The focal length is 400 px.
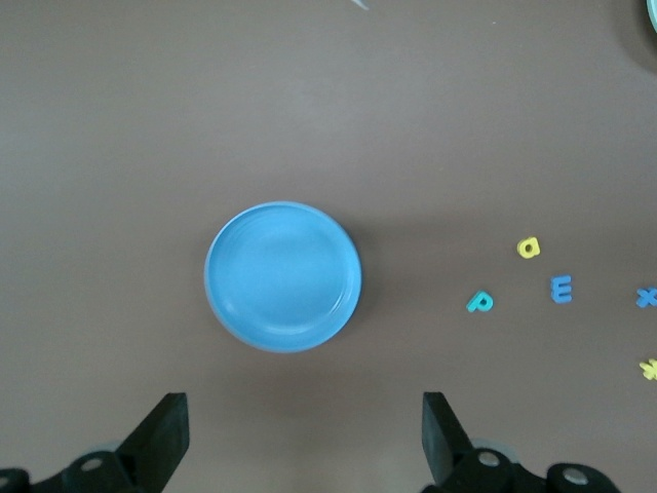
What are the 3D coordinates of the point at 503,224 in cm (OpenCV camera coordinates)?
(22.2, -3.4, 51.1)

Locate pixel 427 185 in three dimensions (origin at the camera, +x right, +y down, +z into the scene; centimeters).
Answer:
(12.1, -8.3, 50.0)

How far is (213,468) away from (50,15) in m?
0.634

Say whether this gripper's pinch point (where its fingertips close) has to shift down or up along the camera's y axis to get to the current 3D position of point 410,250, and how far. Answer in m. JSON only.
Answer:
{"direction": "up", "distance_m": 0.063}

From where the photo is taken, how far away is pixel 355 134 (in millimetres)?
487

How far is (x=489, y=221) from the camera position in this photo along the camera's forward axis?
1.675 ft

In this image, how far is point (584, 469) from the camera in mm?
95

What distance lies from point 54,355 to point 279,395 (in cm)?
32.2

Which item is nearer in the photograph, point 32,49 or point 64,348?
point 32,49

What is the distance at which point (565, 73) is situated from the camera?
1.541ft

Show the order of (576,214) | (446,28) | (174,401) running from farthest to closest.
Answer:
(576,214) → (446,28) → (174,401)

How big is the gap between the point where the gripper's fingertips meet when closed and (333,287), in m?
0.360

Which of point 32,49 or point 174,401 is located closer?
point 174,401

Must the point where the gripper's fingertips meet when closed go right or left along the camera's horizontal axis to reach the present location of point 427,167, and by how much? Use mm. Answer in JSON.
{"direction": "right", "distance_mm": 130}

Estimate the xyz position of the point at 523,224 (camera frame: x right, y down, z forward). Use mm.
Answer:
(247, -34, 511)

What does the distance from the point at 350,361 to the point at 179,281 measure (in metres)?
0.258

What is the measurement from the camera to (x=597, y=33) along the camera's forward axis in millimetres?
460

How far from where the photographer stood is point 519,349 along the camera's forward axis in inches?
21.71

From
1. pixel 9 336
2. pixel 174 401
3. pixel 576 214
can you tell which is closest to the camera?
pixel 174 401

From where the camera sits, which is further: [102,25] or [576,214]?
[576,214]

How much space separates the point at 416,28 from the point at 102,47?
0.370 m

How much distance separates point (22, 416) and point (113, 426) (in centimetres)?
13.2

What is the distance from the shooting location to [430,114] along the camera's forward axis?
48.1cm

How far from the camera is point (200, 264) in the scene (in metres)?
0.526

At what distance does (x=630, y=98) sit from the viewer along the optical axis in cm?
47.6

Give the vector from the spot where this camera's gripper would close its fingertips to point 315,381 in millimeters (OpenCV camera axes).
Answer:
(-12, 123, 399)

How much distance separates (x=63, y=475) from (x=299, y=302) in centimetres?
43.3
